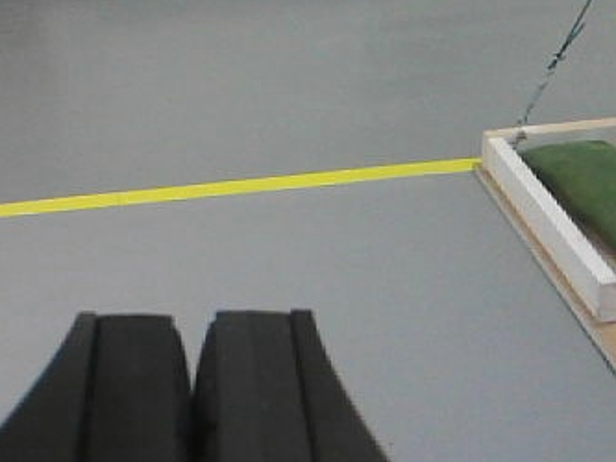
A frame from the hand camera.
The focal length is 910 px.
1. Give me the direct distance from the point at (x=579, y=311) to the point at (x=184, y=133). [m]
0.99
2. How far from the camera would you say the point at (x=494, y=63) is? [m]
2.42
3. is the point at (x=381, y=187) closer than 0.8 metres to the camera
No.
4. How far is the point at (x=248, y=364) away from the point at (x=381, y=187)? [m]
1.78
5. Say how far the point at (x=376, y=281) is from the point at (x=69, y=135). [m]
0.91
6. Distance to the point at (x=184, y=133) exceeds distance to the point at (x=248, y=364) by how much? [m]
2.00
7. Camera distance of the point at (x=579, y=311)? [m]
1.54
